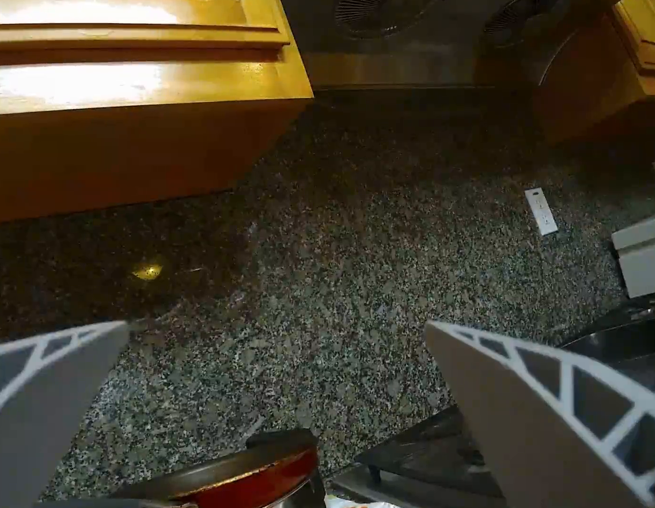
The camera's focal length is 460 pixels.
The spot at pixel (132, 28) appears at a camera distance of 15.1 inches.
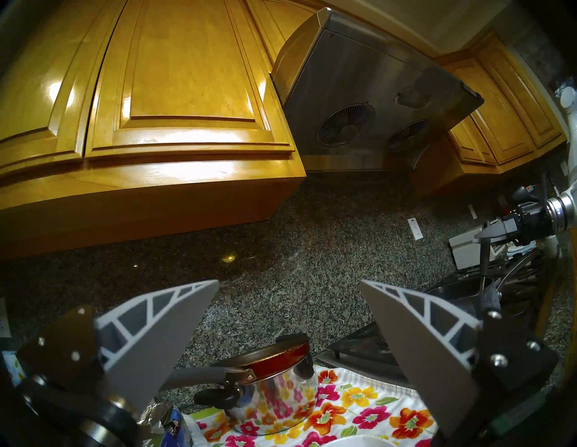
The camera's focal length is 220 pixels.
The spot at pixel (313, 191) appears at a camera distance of 34.0 inches.
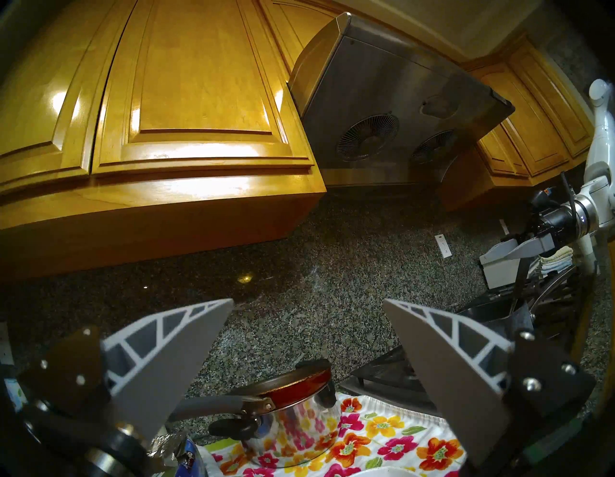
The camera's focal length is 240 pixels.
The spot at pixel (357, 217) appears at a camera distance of 35.3 inches.
